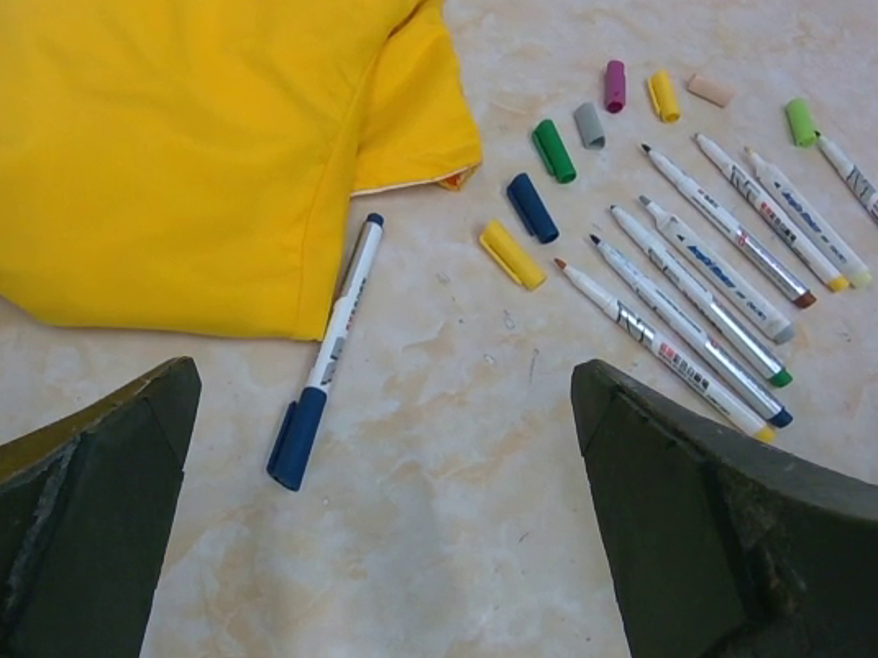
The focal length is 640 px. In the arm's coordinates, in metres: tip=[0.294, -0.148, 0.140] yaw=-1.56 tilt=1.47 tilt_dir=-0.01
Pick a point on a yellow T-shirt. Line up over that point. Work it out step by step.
Yellow T-shirt: at (145, 114)
Going straight down, the gripper lands at: (319, 519)
Offset right in the image ≈ -0.090 m
Offset up in the image ≈ 0.144 m
Image right, in the arm's axes = (cos(yaw), sin(yaw)) = (cos(-1.56), sin(-1.56)) = (0.011, -1.000)
Image up, in the arm's axes = (-sin(yaw), cos(yaw)) = (1.000, 0.011)
Move = offset right · image right + offset up · image up = -0.090 · (0.011, -1.000) + 0.144 · (1.000, 0.011) = (0.143, 0.092) m
New position = tip + move = (0.294, -0.148) + (0.143, 0.092) = (0.437, -0.056) m
Distance to move = √(0.143² + 0.092²) = 0.170 m
Lined up before moving (within 0.02 m)? 0.170 ≥ 0.02, so no
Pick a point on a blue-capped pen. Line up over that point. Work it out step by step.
Blue-capped pen: at (329, 351)
Going straight down, the gripper lands at: (319, 519)
Offset right in the image ≈ -0.002 m
Offset up in the image ≈ 0.067 m
Image right, in the arm's axes = (cos(yaw), sin(yaw)) = (cos(-1.56), sin(-1.56)) = (0.011, -1.000)
Image up, in the arm's axes = (-sin(yaw), cos(yaw)) = (1.000, 0.011)
Move = offset right · image right + offset up · image up = -0.002 · (0.011, -1.000) + 0.067 · (1.000, 0.011) = (0.067, 0.003) m
New position = tip + move = (0.294, -0.148) + (0.067, 0.003) = (0.361, -0.145) m
Distance to move = √(0.067² + 0.003²) = 0.067 m
Lined up before moving (within 0.02 m)? 0.067 ≥ 0.02, so no
